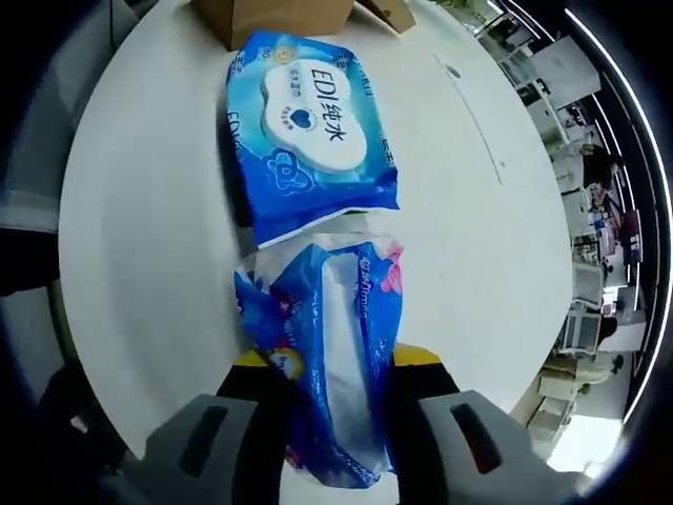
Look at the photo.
The estimated depth of the spot at [266, 349] from the camera is 8.2 cm.
Given the spot at [206, 390] and the spot at [385, 278], the farther one from the lens is the spot at [206, 390].
The z-distance from the camera to the spot at [325, 62] is 14.2 cm.
Relative to the camera, the spot at [249, 80] sits at a depth of 11.8 cm.
The spot at [498, 274] lies at roughly 23.8 cm from the camera.
The spot at [395, 170] appears at a camera distance of 14.5 cm.
